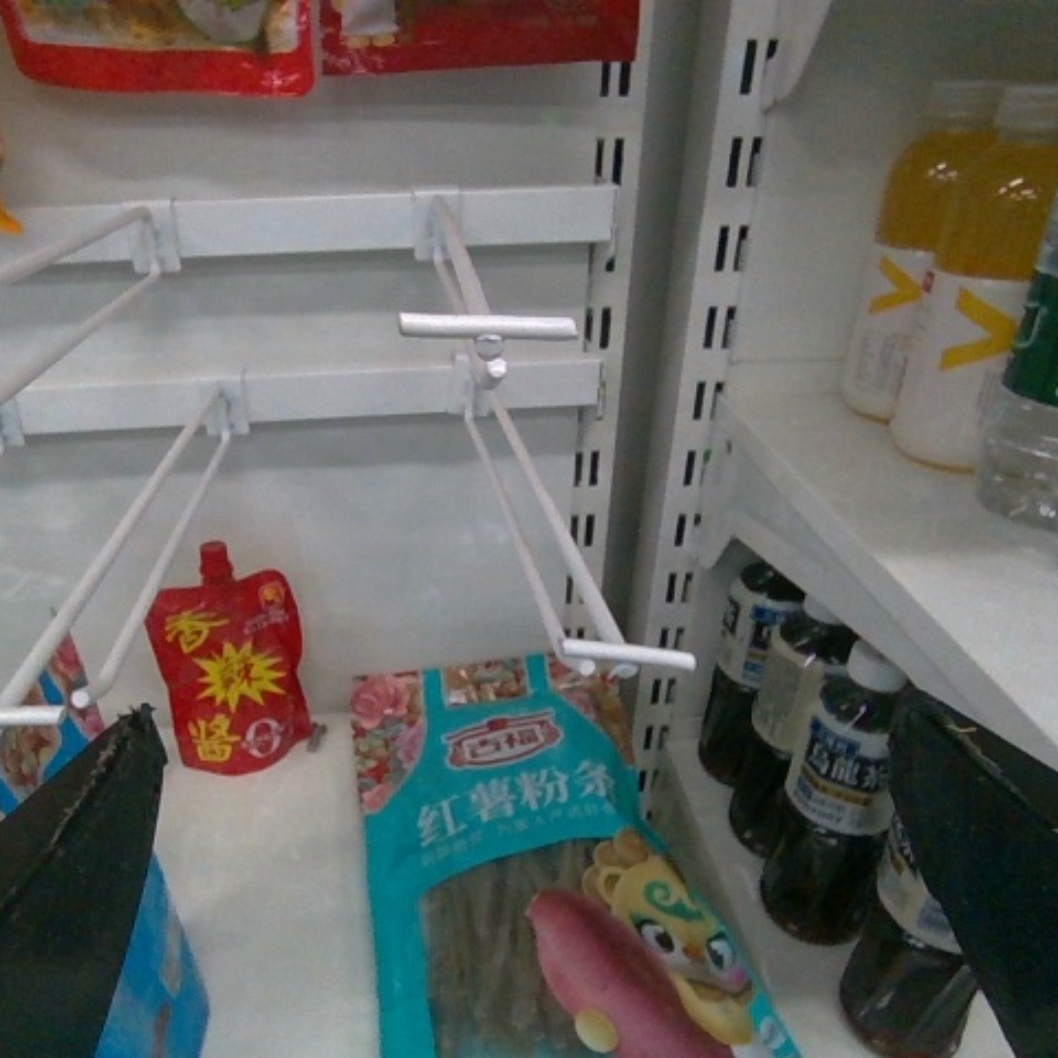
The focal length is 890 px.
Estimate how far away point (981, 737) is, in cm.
8.9
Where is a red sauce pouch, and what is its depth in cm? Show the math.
Location: (230, 684)
Opposite edges: (162, 676), (300, 639)
Size in pixels = √((300 - 162)² + (676 - 639)²) = 143 px
True size ≈ 9.3 cm
Distance from the camera = focal length × true size / size in pixels = 890 × 9.3 / 143 = 57.9 cm
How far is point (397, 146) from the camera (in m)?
0.482
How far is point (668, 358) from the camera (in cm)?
59.4
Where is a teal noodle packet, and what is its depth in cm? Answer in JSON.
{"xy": [543, 858], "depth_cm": 49.4}
